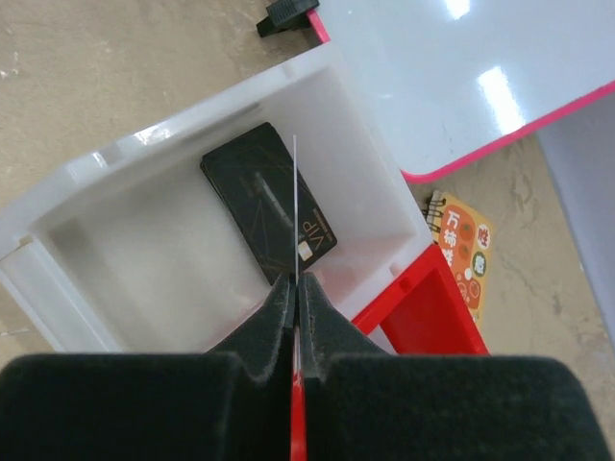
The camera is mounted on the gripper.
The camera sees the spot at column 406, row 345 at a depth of thirty centimetres.
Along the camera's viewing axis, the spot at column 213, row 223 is twenty-five centimetres out.
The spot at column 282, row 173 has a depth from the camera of twenty-seven centimetres.
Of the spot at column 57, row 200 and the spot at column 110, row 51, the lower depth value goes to the spot at column 57, row 200.
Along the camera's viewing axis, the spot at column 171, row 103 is twenty-four centimetres out.
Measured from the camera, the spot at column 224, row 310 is twenty-five centimetres away.
